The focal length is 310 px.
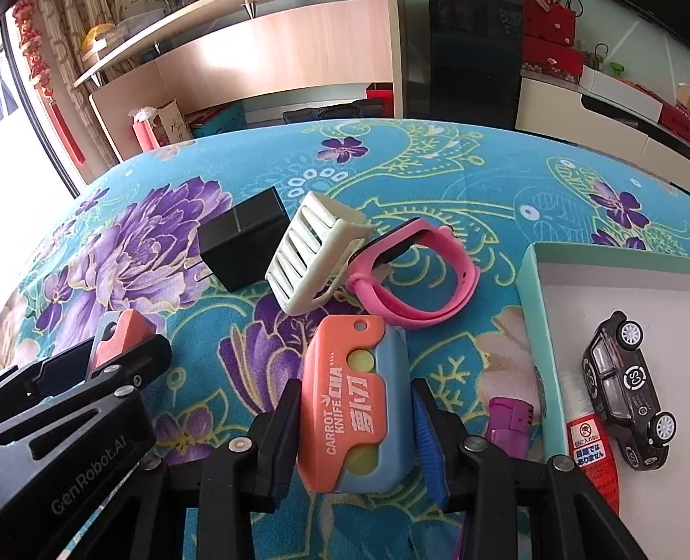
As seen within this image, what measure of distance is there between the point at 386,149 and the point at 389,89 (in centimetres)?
116.7

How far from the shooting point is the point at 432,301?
151 millimetres

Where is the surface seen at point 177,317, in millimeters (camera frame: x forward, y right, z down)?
(162, -100, 20)

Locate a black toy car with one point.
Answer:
(625, 389)

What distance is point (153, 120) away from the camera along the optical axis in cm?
96.7

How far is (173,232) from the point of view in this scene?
21.9cm

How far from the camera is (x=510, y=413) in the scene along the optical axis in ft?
0.330

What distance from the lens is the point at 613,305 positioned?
0.411ft

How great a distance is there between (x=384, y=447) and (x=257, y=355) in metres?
0.080

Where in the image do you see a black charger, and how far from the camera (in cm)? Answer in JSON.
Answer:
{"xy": [242, 238], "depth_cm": 14.7}

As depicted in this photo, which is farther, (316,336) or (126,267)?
(126,267)

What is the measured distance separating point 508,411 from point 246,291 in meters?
0.148

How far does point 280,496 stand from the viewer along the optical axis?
6.3cm

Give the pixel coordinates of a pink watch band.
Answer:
(415,280)

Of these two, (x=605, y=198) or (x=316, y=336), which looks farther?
(x=605, y=198)

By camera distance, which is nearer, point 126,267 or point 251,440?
point 251,440

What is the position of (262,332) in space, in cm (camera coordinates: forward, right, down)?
(15.1, -4.2, 2.6)

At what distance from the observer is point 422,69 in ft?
3.524

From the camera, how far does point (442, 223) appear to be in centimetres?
18.0

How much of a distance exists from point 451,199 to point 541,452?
0.523ft
